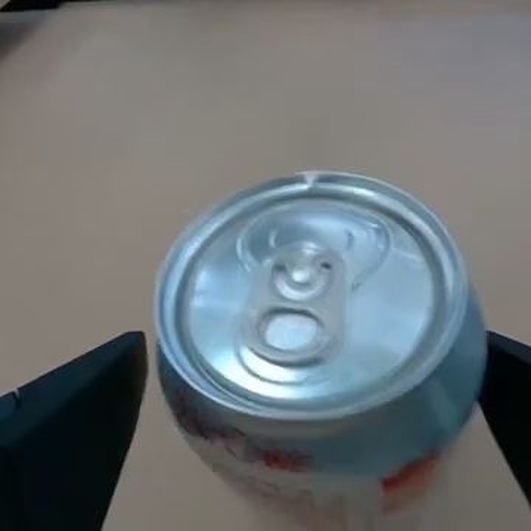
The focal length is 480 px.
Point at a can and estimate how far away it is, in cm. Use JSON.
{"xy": [320, 326], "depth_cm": 8.4}
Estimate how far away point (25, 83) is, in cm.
45.4
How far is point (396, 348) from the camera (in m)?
0.080
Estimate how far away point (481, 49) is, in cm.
36.1
